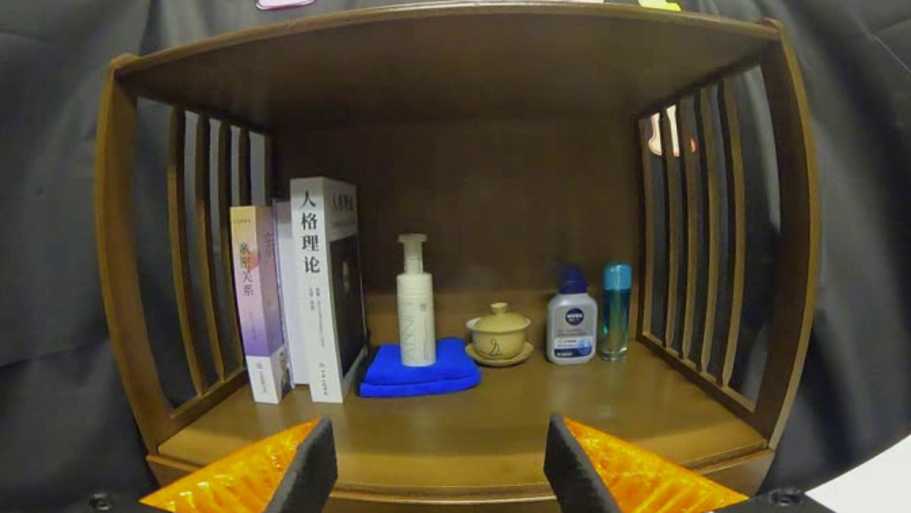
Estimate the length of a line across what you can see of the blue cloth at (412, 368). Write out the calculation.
True span ≈ 12.5 cm
Opposite edges: (364, 373), (475, 362)
Span in the image = √((475 − 364)² + (373 − 362)²) = 112 px
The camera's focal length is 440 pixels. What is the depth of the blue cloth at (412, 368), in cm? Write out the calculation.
Depth = focal length × true span ÷ span in the image = 440 × 12.5 ÷ 112 = 49.1 cm
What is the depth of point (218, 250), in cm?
44.5
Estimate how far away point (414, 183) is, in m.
0.603
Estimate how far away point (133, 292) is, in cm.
29.8
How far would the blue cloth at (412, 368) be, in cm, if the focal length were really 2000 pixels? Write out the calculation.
Depth = focal length × true span ÷ span in the image = 2000 × 12.5 ÷ 112 = 223.2 cm
